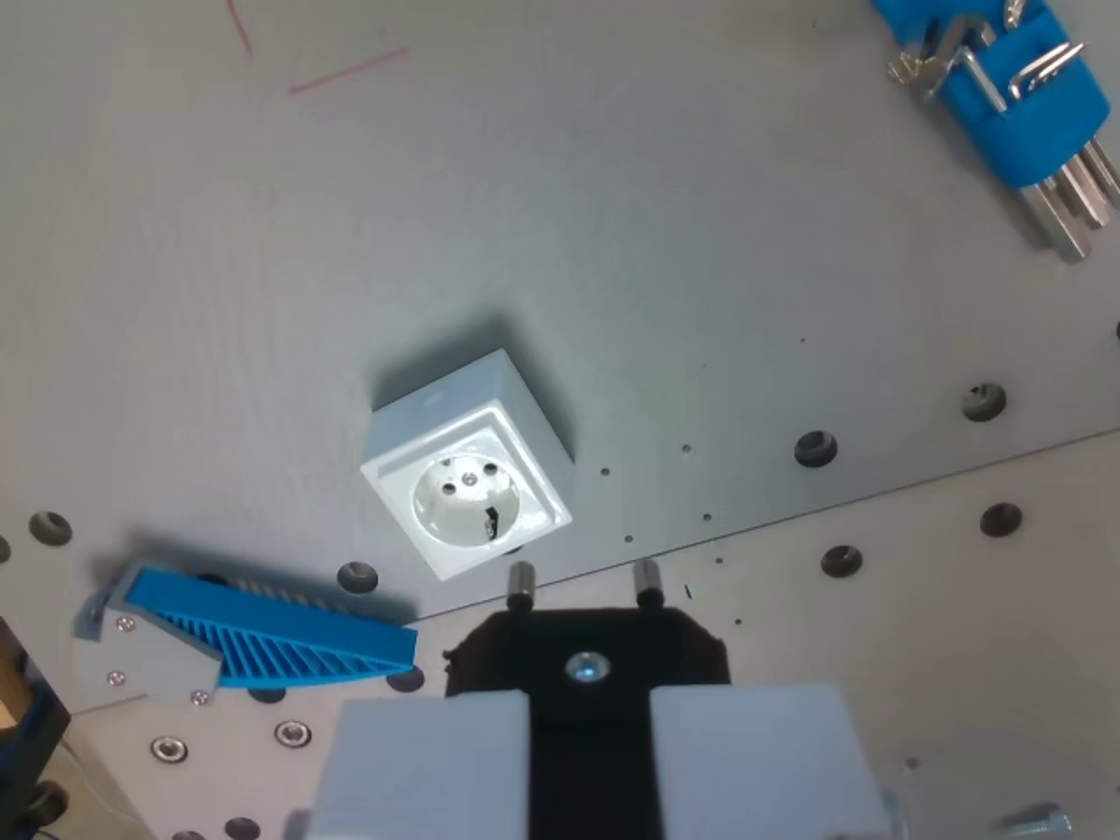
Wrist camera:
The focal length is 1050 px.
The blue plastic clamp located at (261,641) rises 0.034 meters from the table.
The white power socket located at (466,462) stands 0.051 meters high.
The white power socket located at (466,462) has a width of 0.073 meters.
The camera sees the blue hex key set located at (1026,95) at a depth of 0.360 meters.
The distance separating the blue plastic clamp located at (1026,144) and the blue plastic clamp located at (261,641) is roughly 0.361 meters.
